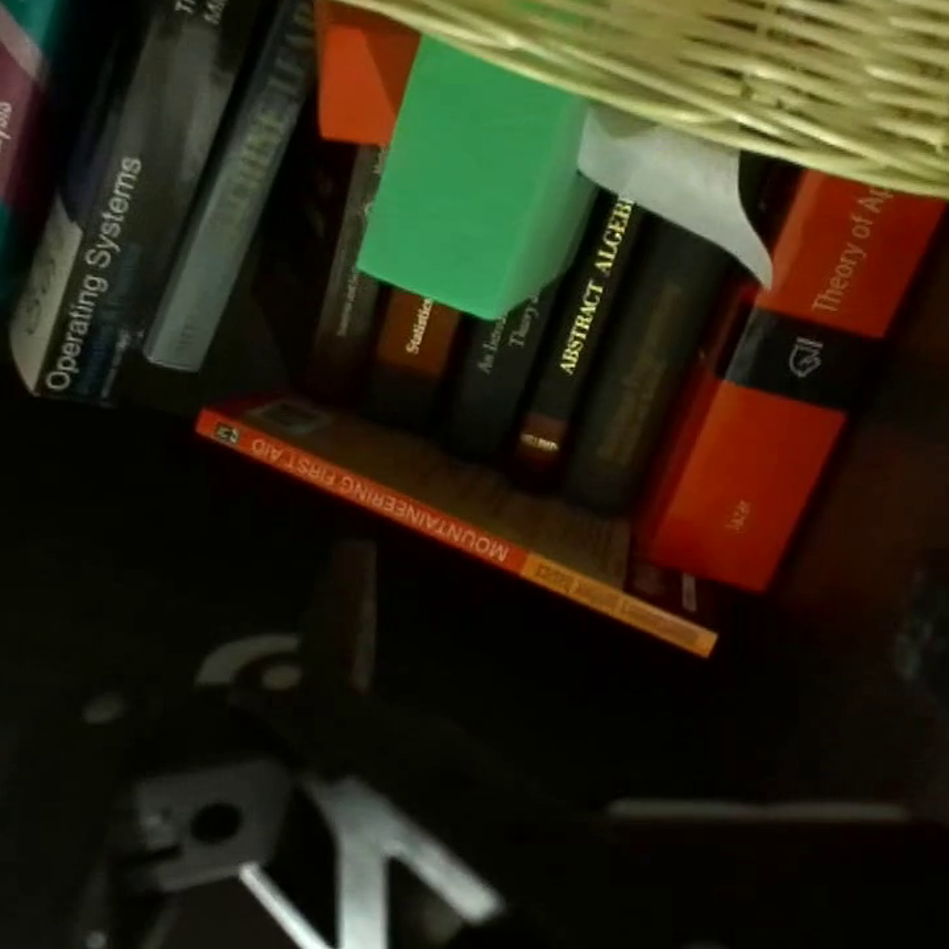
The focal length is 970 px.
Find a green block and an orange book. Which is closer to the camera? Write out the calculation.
Green block: at (481, 206), depth ≈ 22.7 cm
Orange book: at (780, 371), depth ≈ 34.5 cm
Comparison: 22.7 < 34.5
Closer: green block
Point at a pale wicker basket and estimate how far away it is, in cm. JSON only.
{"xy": [879, 90], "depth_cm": 18.8}
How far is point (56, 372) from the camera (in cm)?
37.0
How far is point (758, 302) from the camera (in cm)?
33.7
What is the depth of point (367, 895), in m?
0.096
